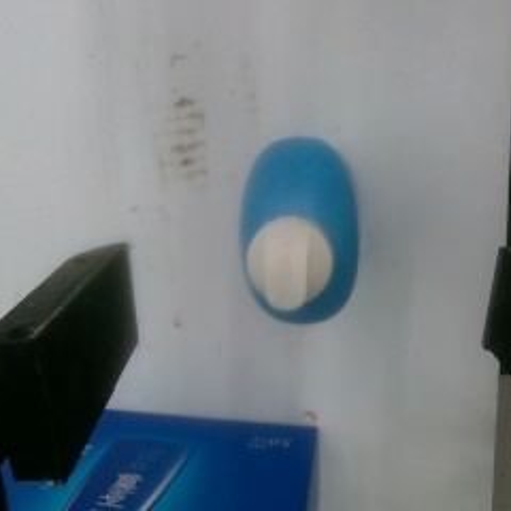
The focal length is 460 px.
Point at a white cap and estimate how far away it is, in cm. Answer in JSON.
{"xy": [290, 252], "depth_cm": 16.9}
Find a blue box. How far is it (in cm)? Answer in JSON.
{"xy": [169, 463], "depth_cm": 34.3}
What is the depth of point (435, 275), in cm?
35.0
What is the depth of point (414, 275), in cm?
35.3
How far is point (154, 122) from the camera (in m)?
0.368
